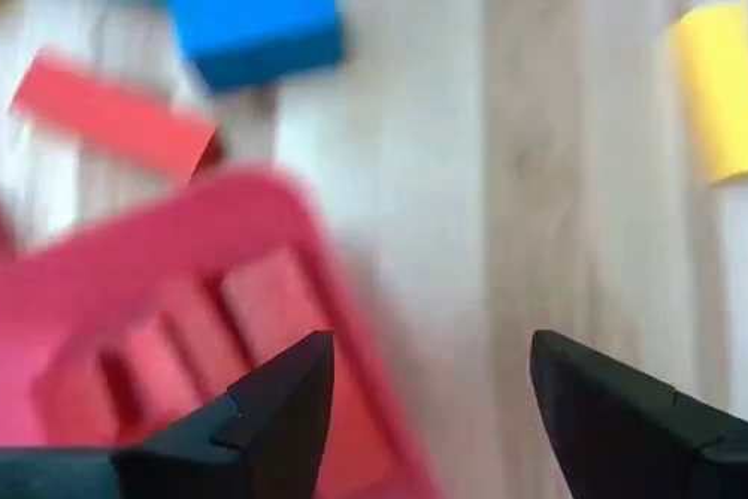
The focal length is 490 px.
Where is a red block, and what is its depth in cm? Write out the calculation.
Location: (124, 121)
Opposite edges: (26, 75), (215, 163)
Size in pixels = √((215 - 26)² + (163 - 75)²) = 208 px
Actual size ≈ 7.7 cm
Depth = focal length · actual size / size in pixels = 490 · 7.7 / 208 = 18.1 cm
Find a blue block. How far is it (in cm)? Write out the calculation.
Location: (251, 39)
Opposite edges: (179, 46), (342, 46)
Size in pixels = 342 - 179 = 163 px
Actual size ≈ 6.1 cm
Depth = focal length · actual size / size in pixels = 490 · 6.1 / 163 = 18.3 cm
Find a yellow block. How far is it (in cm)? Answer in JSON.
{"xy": [745, 147], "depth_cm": 19.8}
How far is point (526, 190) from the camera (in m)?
0.205
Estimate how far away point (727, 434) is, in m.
0.063
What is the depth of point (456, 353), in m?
0.193
